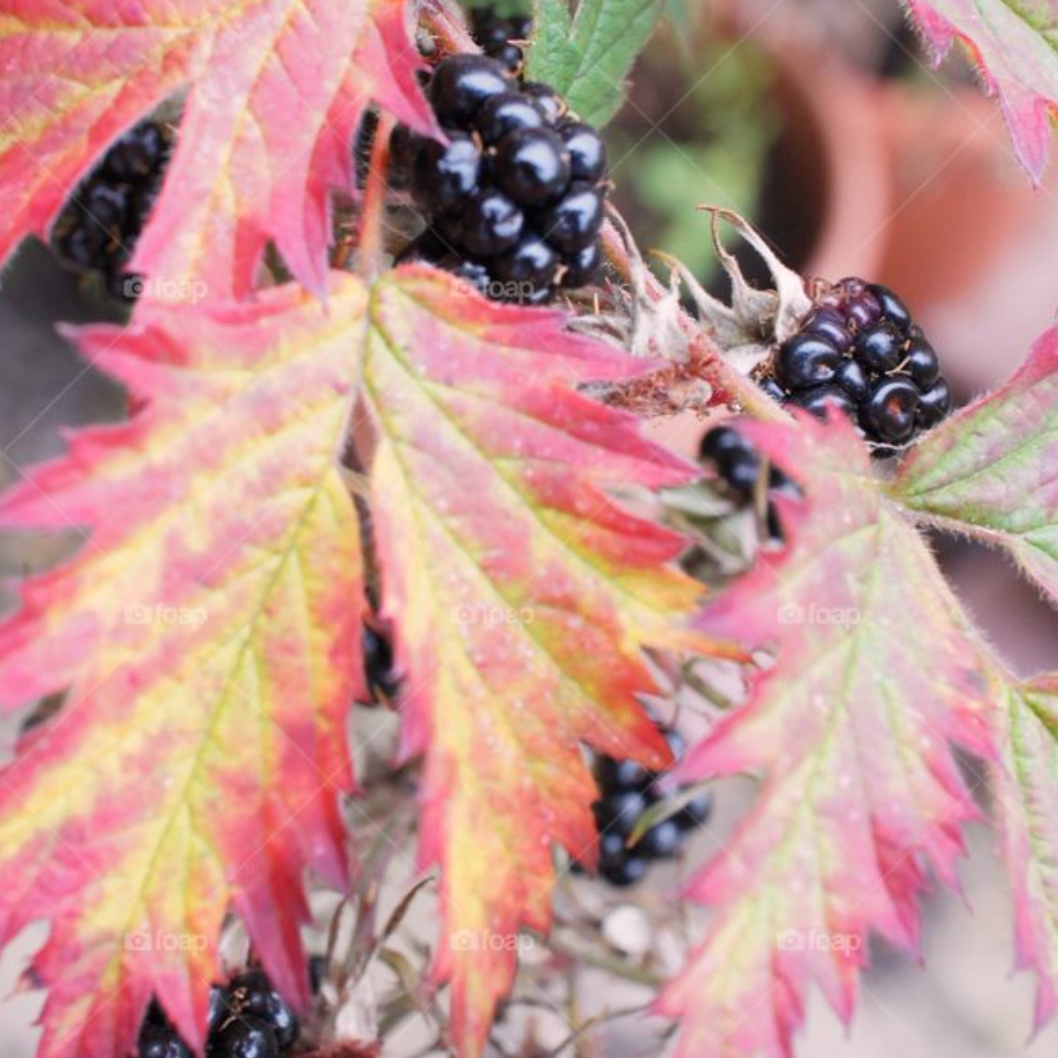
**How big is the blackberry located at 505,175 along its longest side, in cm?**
2.5 cm

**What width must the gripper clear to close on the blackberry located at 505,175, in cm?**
1.6 cm

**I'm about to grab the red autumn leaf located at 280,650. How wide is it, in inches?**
2.7 in

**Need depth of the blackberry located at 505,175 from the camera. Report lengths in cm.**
18.8 cm

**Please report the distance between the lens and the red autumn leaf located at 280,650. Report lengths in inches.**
7.3 in

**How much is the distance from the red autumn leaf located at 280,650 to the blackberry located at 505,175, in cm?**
4.3 cm

